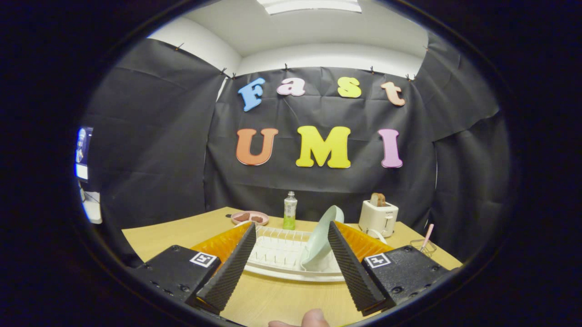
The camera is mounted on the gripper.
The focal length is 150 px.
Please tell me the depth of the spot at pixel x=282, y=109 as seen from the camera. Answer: Roughly 0.92 metres.
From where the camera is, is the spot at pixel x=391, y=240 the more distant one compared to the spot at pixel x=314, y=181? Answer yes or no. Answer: No.
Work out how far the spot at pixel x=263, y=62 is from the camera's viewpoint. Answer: 1.03 metres from the camera.
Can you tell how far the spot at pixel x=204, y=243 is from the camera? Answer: I'd say 0.08 metres.
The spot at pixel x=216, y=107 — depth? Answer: About 0.97 metres.
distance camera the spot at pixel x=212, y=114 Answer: The camera is 0.97 metres from the spot at pixel x=212, y=114.
